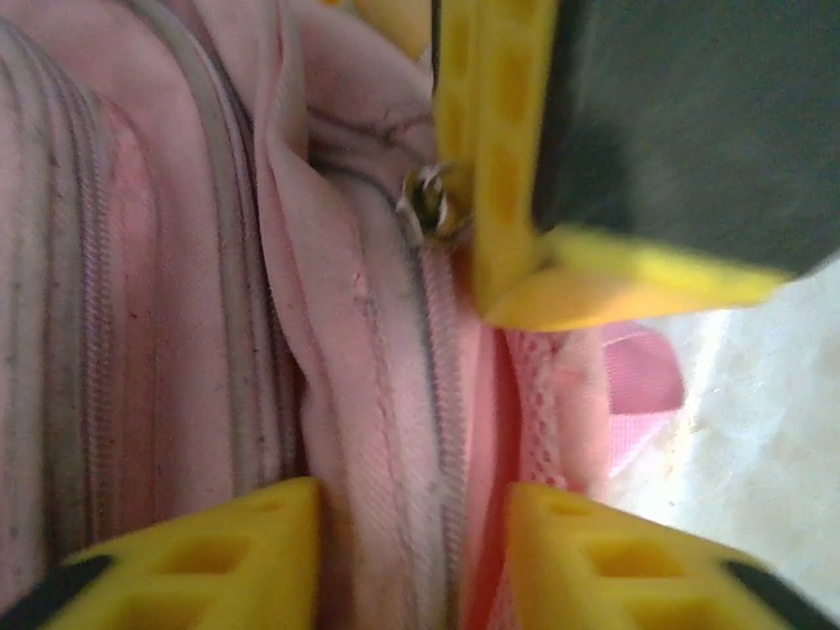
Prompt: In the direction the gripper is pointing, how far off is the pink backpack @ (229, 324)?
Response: approximately 2.1 centimeters

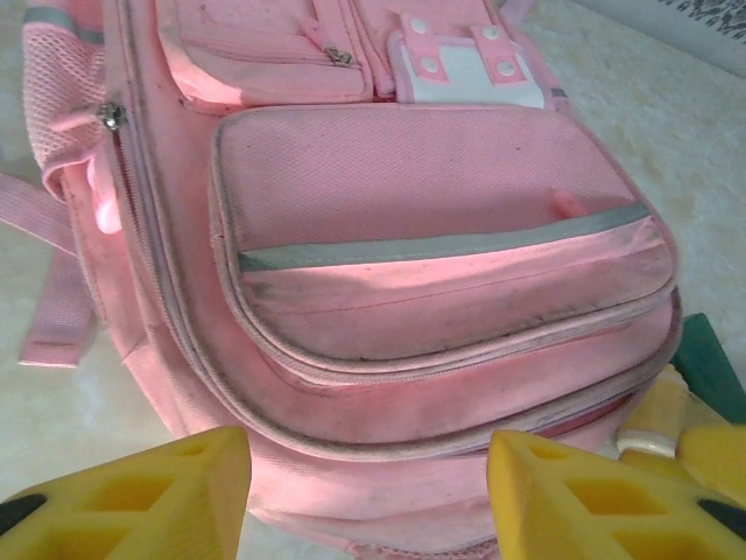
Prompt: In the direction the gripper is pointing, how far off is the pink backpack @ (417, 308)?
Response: approximately 9.2 centimeters

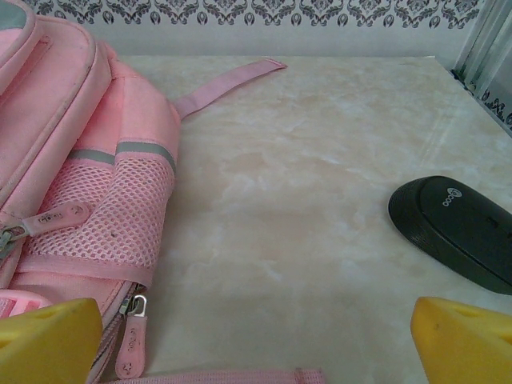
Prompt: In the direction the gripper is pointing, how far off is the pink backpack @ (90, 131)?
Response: approximately 14.2 centimeters

